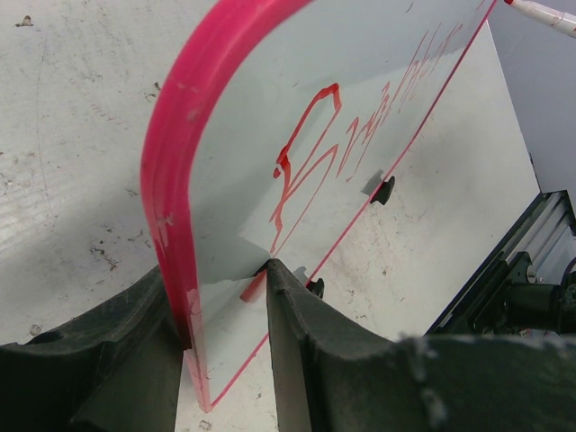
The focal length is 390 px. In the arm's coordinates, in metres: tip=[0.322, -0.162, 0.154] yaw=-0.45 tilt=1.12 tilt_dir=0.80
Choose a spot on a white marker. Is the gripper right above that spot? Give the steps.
White marker: at (570, 24)
Spot straight below the gripper: (224, 265)
Gap right in the image ≈ 0.198 m
Gap up in the image ≈ 0.142 m
Image right, in the arm's axes = (cos(yaw), sin(yaw)) = (cos(-0.45), sin(-0.45)) = (0.900, -0.435)
Image up, in the arm's axes = (-sin(yaw), cos(yaw)) = (0.435, 0.900)
Move = gap right × image right + gap up × image up = 0.198 × (0.900, -0.435) + 0.142 × (0.435, 0.900) = (0.240, 0.042) m
New position = tip + move = (0.322, -0.162) + (0.240, 0.042) = (0.562, -0.120) m
Distance to move = √(0.240² + 0.042²) = 0.244 m
Lined up (within 0.02 m)? 0.244 ≥ 0.02, so no
